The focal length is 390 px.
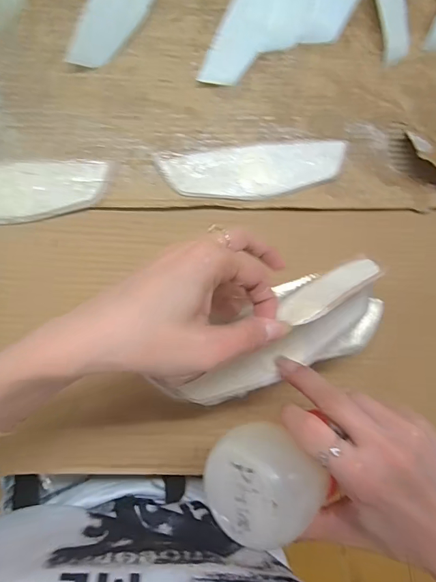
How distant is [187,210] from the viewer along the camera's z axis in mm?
349

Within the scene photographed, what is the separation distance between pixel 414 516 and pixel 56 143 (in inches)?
14.63

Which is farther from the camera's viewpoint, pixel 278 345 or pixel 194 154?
pixel 194 154

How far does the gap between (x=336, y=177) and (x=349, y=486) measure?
25.6 cm

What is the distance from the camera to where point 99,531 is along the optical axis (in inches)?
10.74

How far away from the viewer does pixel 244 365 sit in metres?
0.29

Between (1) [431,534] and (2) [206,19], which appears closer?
(1) [431,534]

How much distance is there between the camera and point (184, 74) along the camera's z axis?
349 mm

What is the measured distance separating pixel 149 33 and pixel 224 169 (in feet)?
0.48

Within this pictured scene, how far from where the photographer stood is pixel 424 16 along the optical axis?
0.38 metres

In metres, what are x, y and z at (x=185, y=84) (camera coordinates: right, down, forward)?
(-0.031, -0.193, 0.349)

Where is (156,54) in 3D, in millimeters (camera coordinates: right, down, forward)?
(-57, -220, 345)

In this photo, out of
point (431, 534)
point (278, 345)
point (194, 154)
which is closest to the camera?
point (431, 534)

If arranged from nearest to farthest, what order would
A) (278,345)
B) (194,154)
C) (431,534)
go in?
(431,534)
(278,345)
(194,154)

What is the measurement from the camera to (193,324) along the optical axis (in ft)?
0.69

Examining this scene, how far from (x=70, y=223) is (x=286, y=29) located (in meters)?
0.27

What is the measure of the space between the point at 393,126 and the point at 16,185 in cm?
35.3

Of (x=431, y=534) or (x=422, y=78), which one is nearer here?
(x=431, y=534)

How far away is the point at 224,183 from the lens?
0.35m

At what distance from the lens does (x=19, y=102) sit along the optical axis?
329mm

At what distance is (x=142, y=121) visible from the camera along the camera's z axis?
1.119 ft

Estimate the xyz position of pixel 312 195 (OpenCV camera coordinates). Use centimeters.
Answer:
(8.8, -9.0, 36.0)

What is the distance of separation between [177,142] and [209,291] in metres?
0.19
